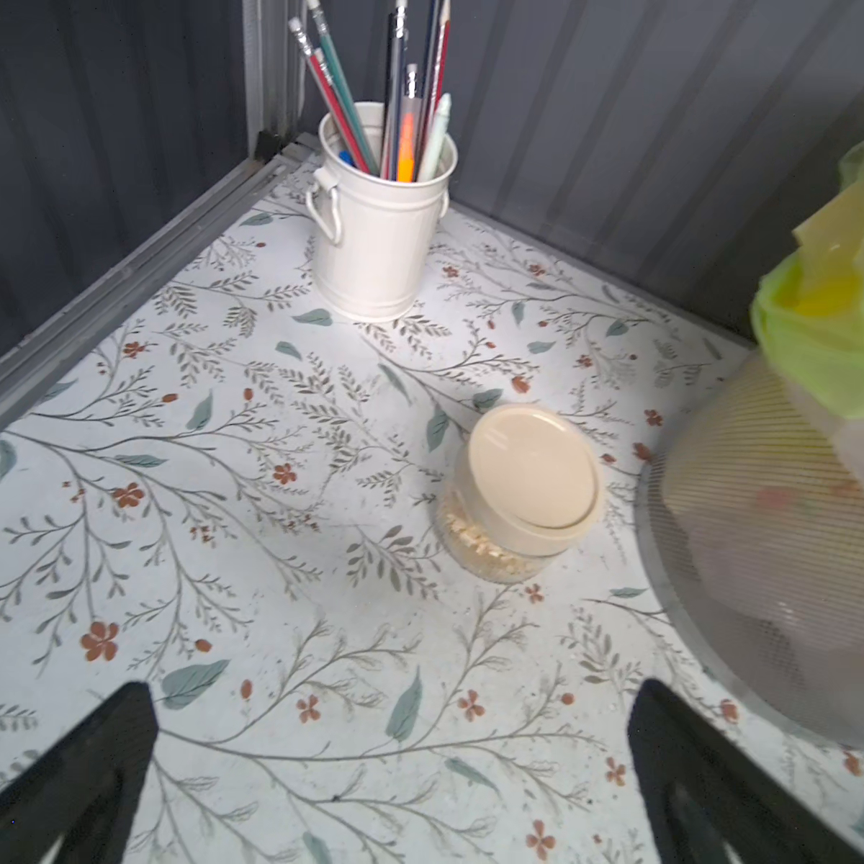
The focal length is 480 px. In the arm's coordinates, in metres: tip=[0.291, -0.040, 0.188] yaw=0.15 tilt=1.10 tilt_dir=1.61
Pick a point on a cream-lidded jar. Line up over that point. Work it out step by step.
Cream-lidded jar: at (521, 495)
Spot straight below the gripper: (314, 763)
Gap right in the picture ≈ 0.091 m
Gap up in the picture ≈ 0.107 m
Picture right, in the arm's axes = (cos(yaw), sin(yaw)) = (cos(0.15), sin(0.15)) = (0.989, 0.149)
Picture up, in the arm's axes = (-sin(yaw), cos(yaw)) = (-0.149, 0.989)
Move = gap right * picture right + gap up * picture up = 0.091 * (0.989, 0.149) + 0.107 * (-0.149, 0.989) = (0.074, 0.119) m
Goal = tip + move = (0.291, -0.040) + (0.074, 0.119) = (0.365, 0.079) m
Distance to move = sqrt(0.074^2 + 0.119^2) = 0.140 m
Lined up to begin with (within 0.02 m)? 0.140 >= 0.02, so no
